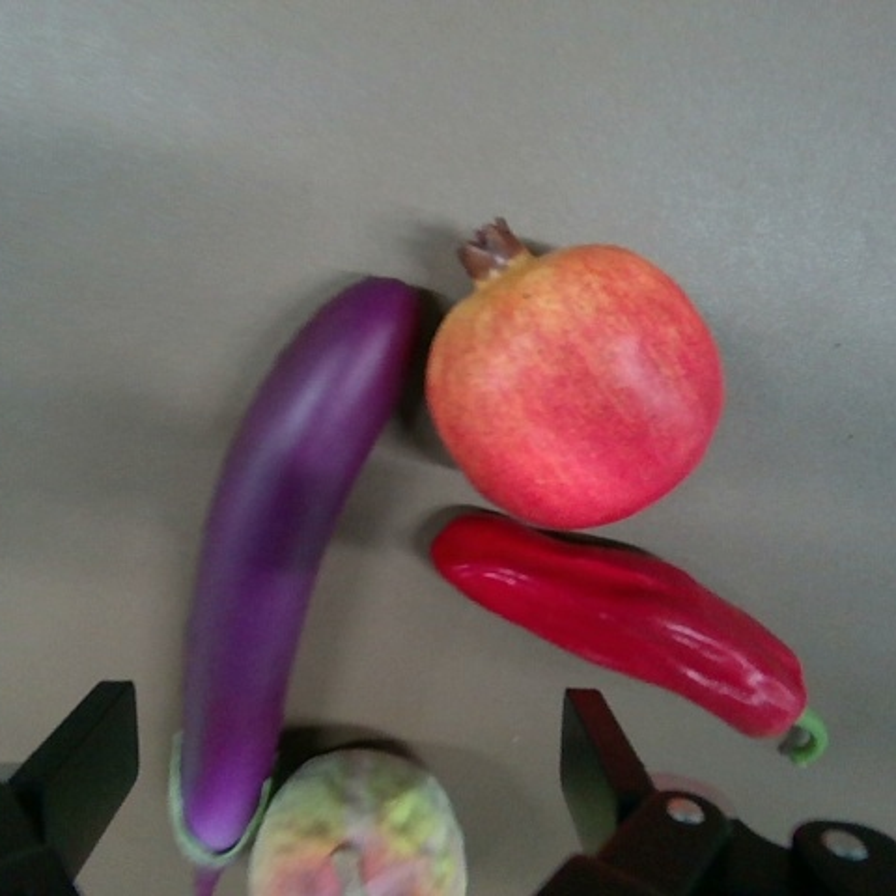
Which way, left or right, would the pinkish-orange fruit located at (357, 829) travel in the picture if someone kicked it straight at the red fruit located at (572, 381)? Answer: Right.
Is a rightward sweep from the image centre the one that risks meeting the red chili located at (624, 620)? Answer: Yes.
Would pushing the purple eggplant located at (282, 560) to the left, as seen from the camera, move it toward the red fruit located at (572, 381)? Answer: No.
With image x growing to the right, if the target is the red chili located at (624, 620) and the gripper is at the purple eggplant located at (282, 560), is the error (target x minus gripper x) positive or negative? Answer: Positive.
